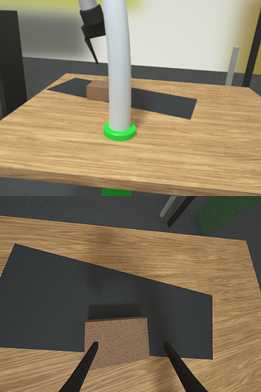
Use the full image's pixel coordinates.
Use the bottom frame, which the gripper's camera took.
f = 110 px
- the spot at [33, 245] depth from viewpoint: 25 cm.
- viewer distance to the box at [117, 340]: 22 cm.
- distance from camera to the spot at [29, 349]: 22 cm.
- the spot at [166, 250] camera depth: 36 cm.
